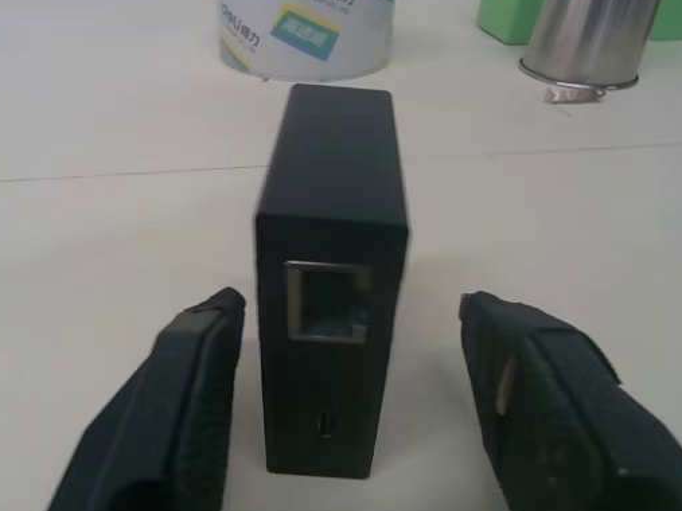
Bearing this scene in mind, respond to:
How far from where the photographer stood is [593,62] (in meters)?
0.284

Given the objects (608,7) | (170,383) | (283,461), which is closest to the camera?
(170,383)

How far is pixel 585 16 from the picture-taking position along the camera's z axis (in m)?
0.273

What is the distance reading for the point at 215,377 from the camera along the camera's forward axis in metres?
0.080

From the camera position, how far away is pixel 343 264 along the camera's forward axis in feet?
0.247

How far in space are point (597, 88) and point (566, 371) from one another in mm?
268

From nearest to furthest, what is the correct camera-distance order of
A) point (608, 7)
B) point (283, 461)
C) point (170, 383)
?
1. point (170, 383)
2. point (283, 461)
3. point (608, 7)

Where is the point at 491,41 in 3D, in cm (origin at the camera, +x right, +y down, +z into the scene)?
(9.6, -13.8, 34.8)

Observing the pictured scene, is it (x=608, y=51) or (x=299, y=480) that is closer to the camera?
(x=299, y=480)

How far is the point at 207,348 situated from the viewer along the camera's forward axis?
0.077m

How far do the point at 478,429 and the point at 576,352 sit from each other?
0.121 ft

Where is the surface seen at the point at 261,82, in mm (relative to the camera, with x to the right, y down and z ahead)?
(-42, -91, 277)

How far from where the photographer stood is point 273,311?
3.16 inches

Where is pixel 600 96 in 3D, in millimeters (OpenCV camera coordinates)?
(136, -84, 285)

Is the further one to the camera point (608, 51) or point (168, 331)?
point (608, 51)

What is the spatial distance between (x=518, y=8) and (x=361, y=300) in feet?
1.000

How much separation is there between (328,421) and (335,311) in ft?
0.068

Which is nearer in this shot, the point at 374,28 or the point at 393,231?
the point at 393,231

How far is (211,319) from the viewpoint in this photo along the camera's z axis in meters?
0.084

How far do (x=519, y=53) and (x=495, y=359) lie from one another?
29.5 cm

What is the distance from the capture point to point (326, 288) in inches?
3.06

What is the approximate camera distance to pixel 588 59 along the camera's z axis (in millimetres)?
284

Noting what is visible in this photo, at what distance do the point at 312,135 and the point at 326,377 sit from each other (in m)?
0.043
